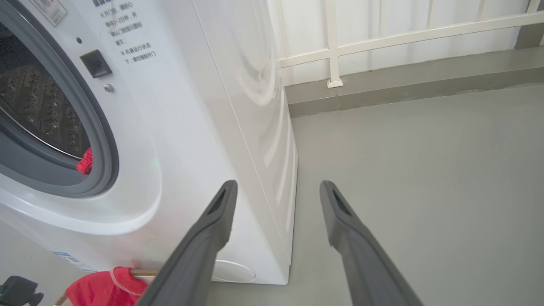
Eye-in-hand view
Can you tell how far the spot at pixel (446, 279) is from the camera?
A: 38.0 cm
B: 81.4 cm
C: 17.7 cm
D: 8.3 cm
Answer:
A
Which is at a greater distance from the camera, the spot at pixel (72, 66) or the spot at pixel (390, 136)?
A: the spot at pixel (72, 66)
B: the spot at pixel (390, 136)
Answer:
B
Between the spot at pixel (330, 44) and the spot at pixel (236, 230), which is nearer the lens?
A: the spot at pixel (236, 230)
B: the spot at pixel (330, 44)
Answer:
A
